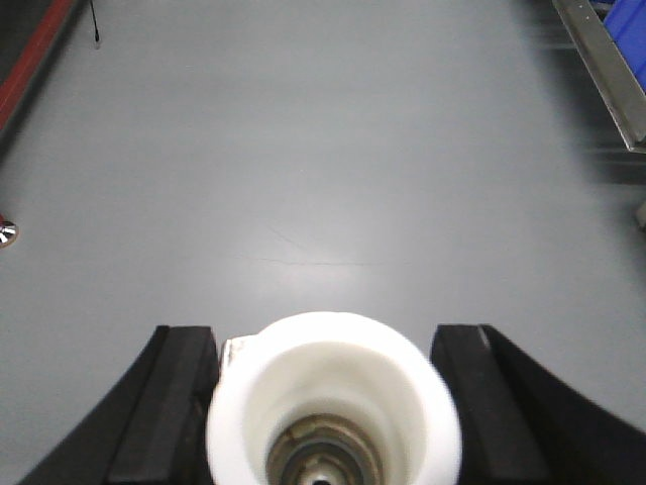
From the camera, how far is pixel x=173, y=241? A rough figure will do.
=> 140cm.
nearer the camera? pixel x=364, y=105 or pixel x=246, y=199
=> Pixel x=246, y=199.
Please give distance of pixel x=227, y=433 from pixel x=186, y=239. A rough figure will do.
=> 136cm.
Which object lies further away from the lens, pixel x=186, y=239 or pixel x=271, y=114?
=> Pixel x=271, y=114.
Quick sanity check: pixel x=227, y=433 more than 14cm out from the camera? True or false?
=> False.
Estimate, in the real 3D scene, the distance from pixel x=364, y=105 to pixel x=246, y=199. A rough figure will do.
=> 56cm.
